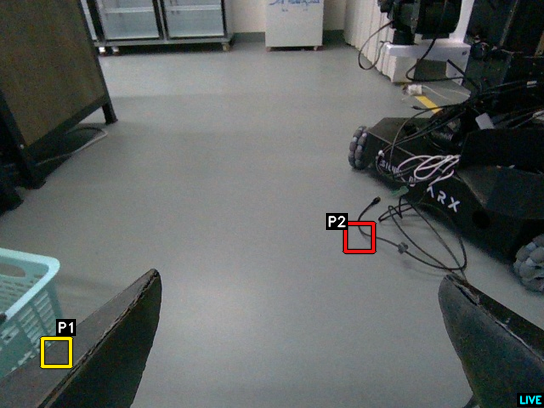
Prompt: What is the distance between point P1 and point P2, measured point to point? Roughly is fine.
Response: roughly 89 centimetres

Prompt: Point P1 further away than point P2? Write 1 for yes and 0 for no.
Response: 0

